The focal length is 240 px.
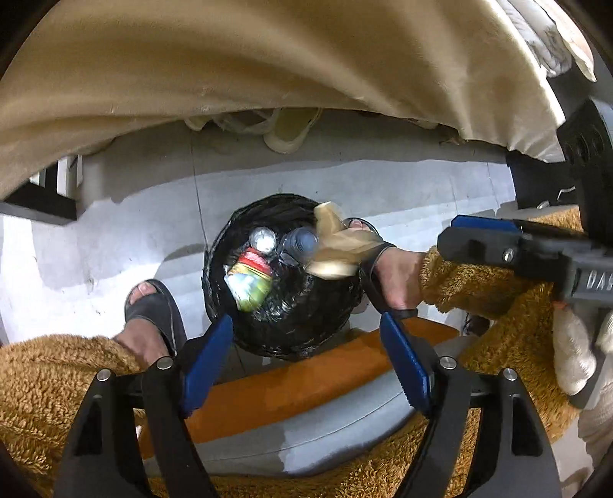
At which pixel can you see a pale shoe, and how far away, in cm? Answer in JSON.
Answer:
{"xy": [291, 131], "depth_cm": 45.2}

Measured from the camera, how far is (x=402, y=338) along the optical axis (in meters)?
0.089

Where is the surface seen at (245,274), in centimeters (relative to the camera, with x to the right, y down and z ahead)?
(-11.2, 3.2, 41.1)

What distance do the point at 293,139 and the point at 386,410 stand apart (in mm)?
498

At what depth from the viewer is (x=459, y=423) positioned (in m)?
0.043

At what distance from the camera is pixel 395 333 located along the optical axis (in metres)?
0.095

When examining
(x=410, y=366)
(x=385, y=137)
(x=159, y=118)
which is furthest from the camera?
(x=385, y=137)

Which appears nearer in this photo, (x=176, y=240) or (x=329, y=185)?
(x=176, y=240)

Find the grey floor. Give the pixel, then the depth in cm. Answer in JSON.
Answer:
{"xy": [115, 237], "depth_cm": 36.4}

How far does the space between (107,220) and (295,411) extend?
0.489 m

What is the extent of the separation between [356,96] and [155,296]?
0.438 metres

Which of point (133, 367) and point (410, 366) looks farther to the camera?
point (133, 367)

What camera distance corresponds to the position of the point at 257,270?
16.65 inches

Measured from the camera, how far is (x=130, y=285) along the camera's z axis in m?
0.379

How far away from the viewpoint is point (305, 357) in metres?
0.356

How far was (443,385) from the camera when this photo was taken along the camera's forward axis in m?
0.061

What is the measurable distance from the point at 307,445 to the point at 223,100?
0.304 metres

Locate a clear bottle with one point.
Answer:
(302, 241)

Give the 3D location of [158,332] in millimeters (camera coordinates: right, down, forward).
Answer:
(-236, 120, 303)

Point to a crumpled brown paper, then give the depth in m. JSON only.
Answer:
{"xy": [336, 246], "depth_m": 0.228}

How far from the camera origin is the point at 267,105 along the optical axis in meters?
0.177

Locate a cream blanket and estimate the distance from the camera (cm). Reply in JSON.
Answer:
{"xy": [230, 77], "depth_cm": 12.1}

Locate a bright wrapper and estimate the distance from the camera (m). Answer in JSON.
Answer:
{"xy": [249, 280], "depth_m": 0.412}
